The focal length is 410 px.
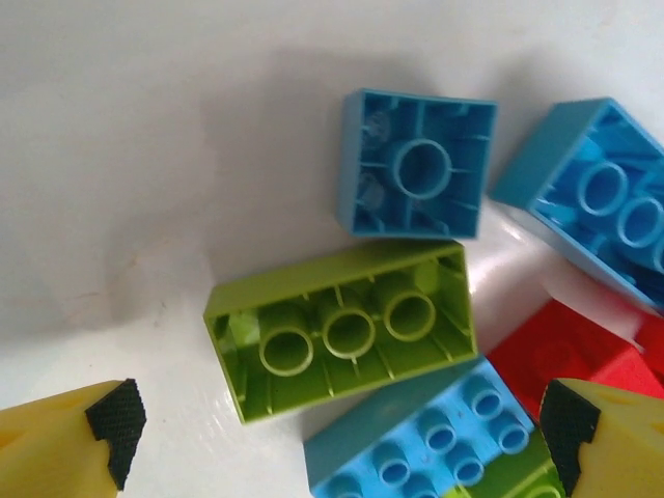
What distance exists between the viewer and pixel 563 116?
0.10m

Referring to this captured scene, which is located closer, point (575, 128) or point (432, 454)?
point (575, 128)

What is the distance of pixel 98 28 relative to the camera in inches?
3.66

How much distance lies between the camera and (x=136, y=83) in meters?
0.10

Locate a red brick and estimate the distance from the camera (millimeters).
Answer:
[565,349], 117 millimeters

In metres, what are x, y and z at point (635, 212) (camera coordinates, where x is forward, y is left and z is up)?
(0.107, -0.080, 0.010)

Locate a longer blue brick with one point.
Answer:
(603, 198)

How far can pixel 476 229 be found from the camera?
9.6 centimetres

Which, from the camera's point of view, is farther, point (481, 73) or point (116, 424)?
point (481, 73)

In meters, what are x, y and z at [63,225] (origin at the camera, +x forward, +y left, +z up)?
(0.103, 0.069, 0.006)

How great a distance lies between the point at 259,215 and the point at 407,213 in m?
0.04

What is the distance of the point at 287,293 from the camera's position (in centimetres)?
9.4

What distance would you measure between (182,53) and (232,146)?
0.080 feet

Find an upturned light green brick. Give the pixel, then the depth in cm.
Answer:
[343,327], 10.7 cm

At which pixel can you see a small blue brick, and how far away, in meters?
(417, 166), 0.099 meters

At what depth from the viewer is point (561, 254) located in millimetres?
129

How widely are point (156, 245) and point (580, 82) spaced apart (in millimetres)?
127

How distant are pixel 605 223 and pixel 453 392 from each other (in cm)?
6.1

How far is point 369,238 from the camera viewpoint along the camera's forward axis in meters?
0.12

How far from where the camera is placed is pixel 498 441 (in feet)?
0.38

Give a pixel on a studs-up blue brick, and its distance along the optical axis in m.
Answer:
[424,436], 0.112 m

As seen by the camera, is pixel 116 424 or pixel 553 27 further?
pixel 553 27
